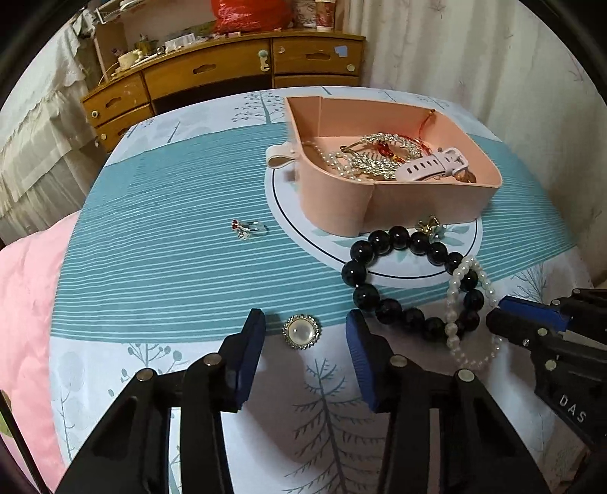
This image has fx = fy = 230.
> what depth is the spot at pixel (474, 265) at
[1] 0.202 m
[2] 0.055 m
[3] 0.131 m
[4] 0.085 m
3
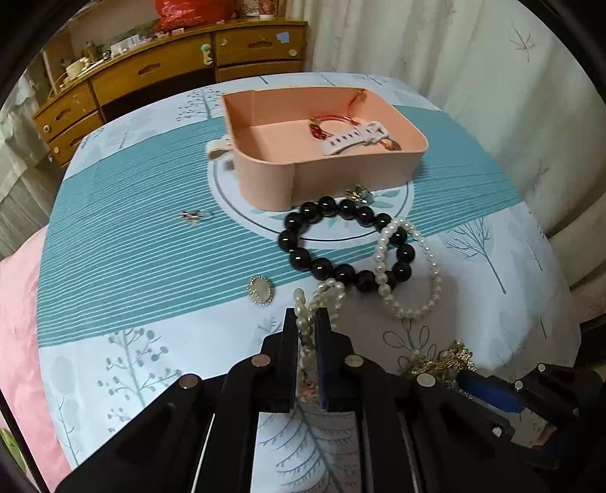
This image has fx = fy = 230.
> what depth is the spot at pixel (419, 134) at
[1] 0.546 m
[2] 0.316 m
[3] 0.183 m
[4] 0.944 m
3
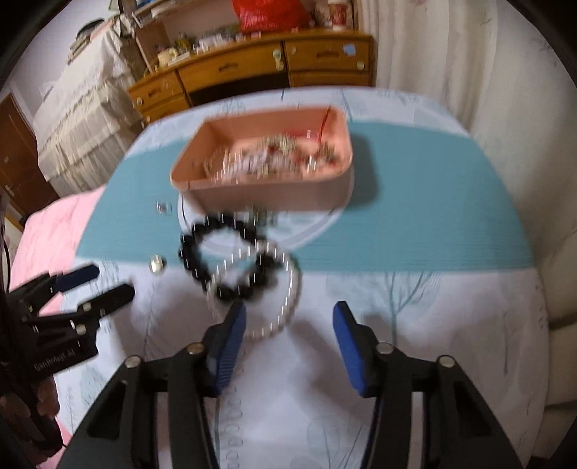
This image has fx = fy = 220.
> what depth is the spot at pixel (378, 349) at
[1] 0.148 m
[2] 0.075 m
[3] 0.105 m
2
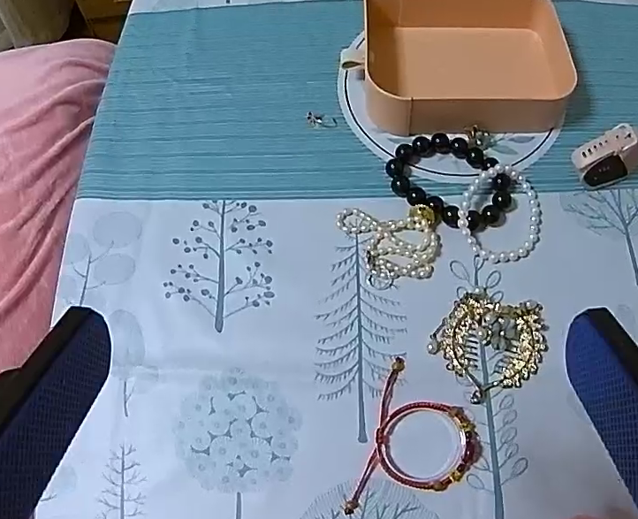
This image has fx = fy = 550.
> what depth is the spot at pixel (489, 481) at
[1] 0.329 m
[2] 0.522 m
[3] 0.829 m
1
